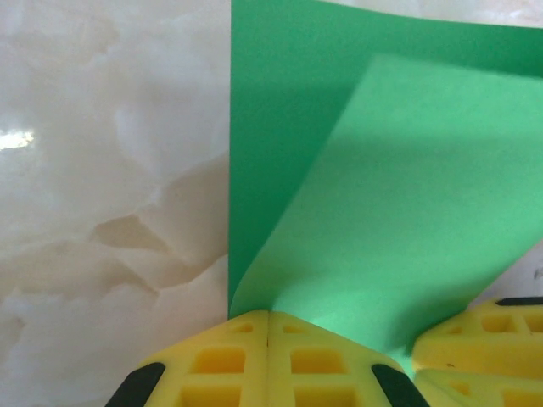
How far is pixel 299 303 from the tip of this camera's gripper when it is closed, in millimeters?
11

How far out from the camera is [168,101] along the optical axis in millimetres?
69

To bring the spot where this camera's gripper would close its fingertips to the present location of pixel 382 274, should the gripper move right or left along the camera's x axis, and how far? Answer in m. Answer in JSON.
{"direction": "right", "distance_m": 0.035}

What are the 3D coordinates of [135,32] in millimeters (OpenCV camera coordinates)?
(-25, -33, 63)

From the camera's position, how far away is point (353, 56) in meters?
0.078

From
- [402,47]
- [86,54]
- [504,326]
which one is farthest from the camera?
[504,326]

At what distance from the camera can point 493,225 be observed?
11.0cm

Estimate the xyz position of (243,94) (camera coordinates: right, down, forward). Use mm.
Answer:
(-5, -25, 74)

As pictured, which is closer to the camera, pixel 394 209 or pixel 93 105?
pixel 93 105

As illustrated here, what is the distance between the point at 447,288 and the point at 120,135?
11.5 cm

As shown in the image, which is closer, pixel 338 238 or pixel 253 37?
pixel 253 37

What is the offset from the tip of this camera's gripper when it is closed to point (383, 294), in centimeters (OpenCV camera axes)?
(3.7, -0.6, 1.2)

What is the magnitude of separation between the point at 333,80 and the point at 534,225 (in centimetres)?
9.7

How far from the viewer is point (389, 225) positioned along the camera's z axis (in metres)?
0.096

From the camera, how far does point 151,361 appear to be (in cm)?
6.5

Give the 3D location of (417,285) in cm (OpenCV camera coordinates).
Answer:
(5.0, 2.6, 11.0)

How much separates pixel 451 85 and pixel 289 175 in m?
0.050

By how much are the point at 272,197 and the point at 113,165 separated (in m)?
0.037

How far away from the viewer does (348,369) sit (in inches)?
2.48

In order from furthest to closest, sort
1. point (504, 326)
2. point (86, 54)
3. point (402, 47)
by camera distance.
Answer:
1. point (504, 326)
2. point (402, 47)
3. point (86, 54)

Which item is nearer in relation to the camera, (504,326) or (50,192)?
(50,192)

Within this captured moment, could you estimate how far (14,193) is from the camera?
0.063m

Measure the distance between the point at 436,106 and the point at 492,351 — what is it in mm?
74

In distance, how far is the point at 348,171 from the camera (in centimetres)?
8.6

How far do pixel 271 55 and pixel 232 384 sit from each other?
6.6 cm

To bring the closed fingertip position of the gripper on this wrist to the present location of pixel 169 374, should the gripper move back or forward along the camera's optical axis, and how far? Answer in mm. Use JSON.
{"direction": "back", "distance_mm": 33}

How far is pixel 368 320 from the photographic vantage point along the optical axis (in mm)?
109
